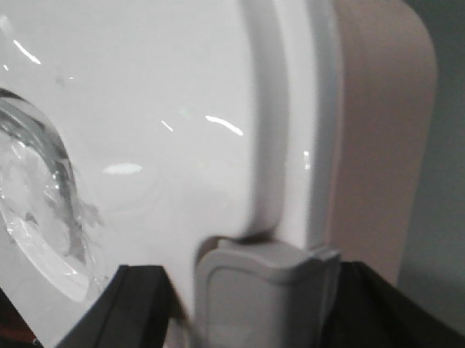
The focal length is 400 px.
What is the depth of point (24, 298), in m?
0.280
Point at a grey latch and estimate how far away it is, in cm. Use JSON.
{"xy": [265, 295], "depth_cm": 8.2}
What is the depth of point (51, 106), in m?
0.140
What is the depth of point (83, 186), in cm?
14.4
